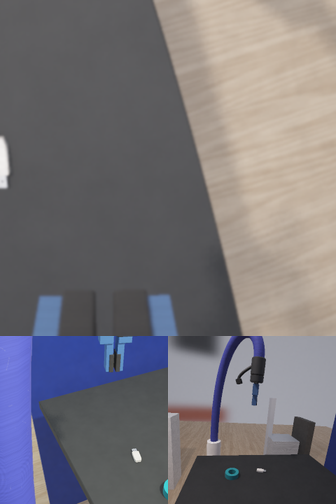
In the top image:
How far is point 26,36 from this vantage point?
1.202ft

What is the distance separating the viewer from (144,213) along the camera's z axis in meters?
0.437

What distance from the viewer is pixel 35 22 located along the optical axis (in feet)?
1.193

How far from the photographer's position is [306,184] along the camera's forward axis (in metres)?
1.470
